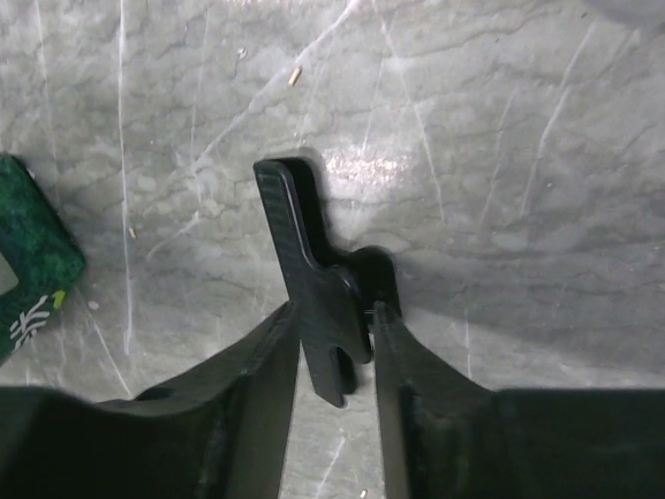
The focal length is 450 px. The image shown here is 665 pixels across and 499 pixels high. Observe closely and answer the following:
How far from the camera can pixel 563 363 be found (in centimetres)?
14.2

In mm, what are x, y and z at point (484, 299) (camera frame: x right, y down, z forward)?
(49, 16, 144)

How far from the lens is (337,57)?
0.13 meters

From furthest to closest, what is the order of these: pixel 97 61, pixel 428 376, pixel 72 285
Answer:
pixel 72 285 → pixel 97 61 → pixel 428 376

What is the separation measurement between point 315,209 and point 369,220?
1.9 centimetres

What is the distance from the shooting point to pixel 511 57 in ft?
0.37

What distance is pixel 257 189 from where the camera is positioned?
0.541 ft

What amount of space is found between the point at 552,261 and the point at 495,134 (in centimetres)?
4.1

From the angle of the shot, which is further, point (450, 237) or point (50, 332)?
point (50, 332)

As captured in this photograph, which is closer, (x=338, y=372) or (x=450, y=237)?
(x=450, y=237)

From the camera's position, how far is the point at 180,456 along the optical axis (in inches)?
2.04

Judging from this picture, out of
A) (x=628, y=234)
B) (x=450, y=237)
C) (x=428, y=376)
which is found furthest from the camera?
(x=450, y=237)

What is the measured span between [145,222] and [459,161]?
0.451 ft

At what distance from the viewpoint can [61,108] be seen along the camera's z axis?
19.1 centimetres

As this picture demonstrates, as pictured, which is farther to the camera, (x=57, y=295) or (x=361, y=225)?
(x=57, y=295)

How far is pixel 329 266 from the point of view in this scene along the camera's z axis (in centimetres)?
15.1

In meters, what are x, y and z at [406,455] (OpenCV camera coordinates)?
(0.010, 0.028, 0.060)

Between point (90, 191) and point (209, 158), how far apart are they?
0.07m

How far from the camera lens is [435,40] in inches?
4.64

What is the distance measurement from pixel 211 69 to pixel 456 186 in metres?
0.09

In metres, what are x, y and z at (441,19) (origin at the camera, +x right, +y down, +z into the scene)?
(0.028, -0.059, 0.115)

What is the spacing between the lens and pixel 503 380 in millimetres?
155

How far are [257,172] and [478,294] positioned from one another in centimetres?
8.3
